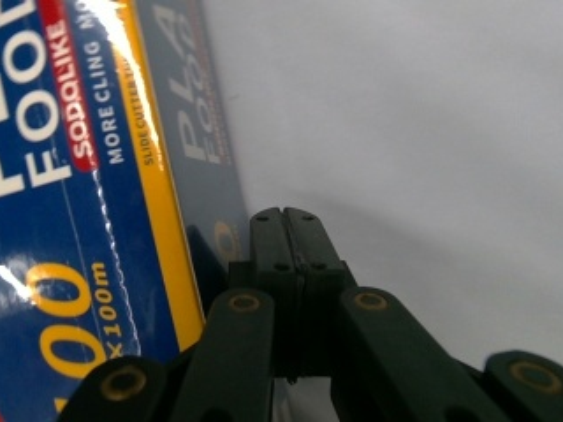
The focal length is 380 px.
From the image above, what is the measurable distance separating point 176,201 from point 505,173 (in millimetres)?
112

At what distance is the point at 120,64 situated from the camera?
0.095 metres

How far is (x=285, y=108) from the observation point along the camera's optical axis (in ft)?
0.449

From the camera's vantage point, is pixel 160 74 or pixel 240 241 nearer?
pixel 160 74

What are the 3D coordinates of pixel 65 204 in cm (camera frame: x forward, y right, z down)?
(9.9, -5.8, -0.2)

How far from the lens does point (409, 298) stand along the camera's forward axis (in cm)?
14.2

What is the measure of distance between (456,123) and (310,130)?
50mm

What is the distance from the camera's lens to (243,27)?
0.450 ft

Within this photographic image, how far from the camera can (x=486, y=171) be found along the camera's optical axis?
5.43 inches

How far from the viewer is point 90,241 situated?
9.9 cm

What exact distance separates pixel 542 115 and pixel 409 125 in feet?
0.143

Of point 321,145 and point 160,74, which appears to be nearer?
point 160,74

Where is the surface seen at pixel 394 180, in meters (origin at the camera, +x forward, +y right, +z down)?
(0.139, 0.040, -0.011)

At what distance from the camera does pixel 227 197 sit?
110 millimetres

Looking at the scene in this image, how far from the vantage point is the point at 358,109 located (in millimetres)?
137

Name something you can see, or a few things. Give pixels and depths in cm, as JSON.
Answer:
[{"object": "plastic wrap box", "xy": [44, 176], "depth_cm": 9.9}, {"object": "white table", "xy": [438, 113], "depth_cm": 13.7}]

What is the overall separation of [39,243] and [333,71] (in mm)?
109
